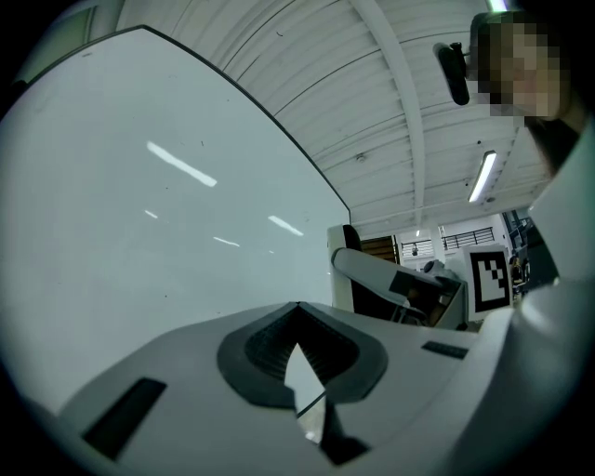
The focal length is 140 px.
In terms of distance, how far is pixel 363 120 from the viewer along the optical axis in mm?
1204

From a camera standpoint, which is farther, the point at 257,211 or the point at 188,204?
the point at 257,211

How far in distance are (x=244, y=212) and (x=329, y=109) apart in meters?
1.607

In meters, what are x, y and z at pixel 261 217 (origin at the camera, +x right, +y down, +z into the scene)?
(-0.075, -0.041, 0.280)

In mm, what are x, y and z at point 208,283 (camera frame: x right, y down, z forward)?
(-130, 67, 178)

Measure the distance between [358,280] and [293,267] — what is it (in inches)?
9.11

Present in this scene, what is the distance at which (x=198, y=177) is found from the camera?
0.602ft

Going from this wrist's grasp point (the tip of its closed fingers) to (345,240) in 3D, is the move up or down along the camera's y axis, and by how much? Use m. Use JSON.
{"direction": "up", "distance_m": 0.050}

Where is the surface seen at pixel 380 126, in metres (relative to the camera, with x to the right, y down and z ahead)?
(0.953, -1.280, 1.239)

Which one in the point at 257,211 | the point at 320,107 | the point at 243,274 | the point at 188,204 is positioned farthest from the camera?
the point at 320,107

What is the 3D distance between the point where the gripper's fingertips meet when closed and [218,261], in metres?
0.156

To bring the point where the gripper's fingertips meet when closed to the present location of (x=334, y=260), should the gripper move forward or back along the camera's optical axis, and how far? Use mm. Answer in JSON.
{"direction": "forward", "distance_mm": 32}

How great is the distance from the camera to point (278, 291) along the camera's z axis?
285 millimetres

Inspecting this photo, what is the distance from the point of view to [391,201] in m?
2.593

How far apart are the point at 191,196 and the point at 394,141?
85.85 inches

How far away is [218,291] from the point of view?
0.187 meters

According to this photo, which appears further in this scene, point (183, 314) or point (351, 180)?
point (351, 180)

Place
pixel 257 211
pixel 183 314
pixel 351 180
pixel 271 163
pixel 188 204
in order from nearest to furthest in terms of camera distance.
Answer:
pixel 183 314
pixel 188 204
pixel 257 211
pixel 271 163
pixel 351 180

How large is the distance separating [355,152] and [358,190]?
0.885 m

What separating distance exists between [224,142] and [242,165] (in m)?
0.057

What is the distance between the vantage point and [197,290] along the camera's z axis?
16.3 centimetres

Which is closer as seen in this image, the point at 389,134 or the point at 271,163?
the point at 271,163

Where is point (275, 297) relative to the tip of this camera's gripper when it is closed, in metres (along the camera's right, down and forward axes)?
(-0.055, 0.073, 0.165)

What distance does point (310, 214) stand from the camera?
0.439 m

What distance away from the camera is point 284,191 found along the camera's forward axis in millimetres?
353

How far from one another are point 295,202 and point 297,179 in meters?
0.081

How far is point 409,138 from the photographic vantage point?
1.285 meters
